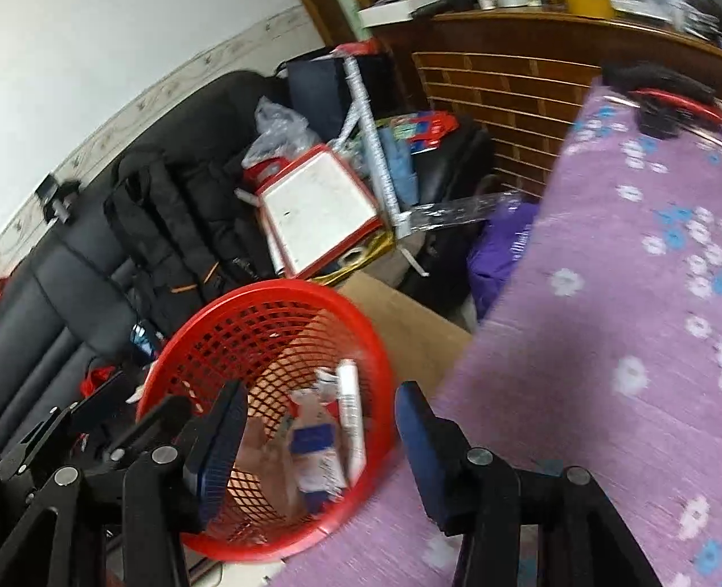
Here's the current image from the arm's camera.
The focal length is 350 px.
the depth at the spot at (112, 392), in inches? 7.1 inches
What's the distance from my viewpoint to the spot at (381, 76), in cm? 92.2 centimeters
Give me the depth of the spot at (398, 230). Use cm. 72.5 centimeters
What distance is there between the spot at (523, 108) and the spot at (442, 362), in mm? 728 millimeters
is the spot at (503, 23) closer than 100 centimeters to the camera yes
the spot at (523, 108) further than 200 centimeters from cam no
